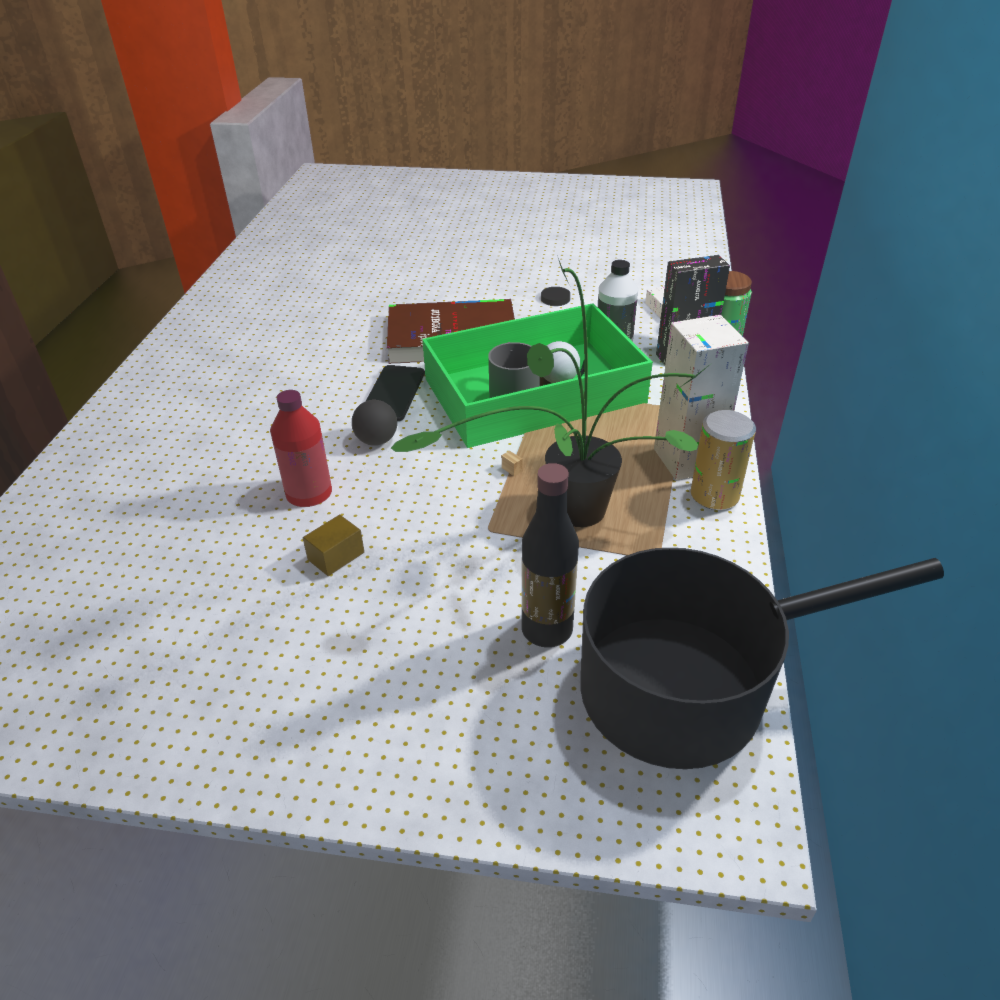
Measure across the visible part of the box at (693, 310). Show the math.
True span ≈ 9.5 cm
Edge pixels: (662, 306), (720, 314)
Span in the image = √((720 − 662)² + (314 − 306)²) = 59 px
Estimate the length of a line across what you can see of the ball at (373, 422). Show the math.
True span ≈ 6.4 cm
Edge pixels: (358, 438), (390, 406)
Span in the image = √((390 − 358)² + (438 − 406)²) = 45 px
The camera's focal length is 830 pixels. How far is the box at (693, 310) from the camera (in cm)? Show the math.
Distance from the camera = focal length × true span / span in the image = 830 × 9.5 / 59 = 133.6 cm
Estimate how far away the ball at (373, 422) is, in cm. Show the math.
Distance from the camera = focal length × true span / span in the image = 830 × 6.4 / 45 = 118.0 cm
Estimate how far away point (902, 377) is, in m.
1.471
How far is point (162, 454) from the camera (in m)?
1.222
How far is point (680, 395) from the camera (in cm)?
109.2
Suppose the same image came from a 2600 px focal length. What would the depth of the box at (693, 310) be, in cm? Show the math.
Distance from the camera = focal length × true span / span in the image = 2600 × 9.5 / 59 = 418.6 cm
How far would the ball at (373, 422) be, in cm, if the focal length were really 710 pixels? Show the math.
Distance from the camera = focal length × true span / span in the image = 710 × 6.4 / 45 = 101.0 cm
